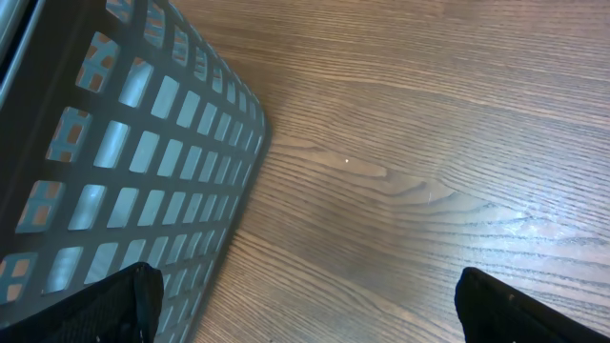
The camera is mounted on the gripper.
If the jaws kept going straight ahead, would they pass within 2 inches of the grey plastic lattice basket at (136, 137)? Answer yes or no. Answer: no
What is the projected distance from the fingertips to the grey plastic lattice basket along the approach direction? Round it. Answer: 4 inches
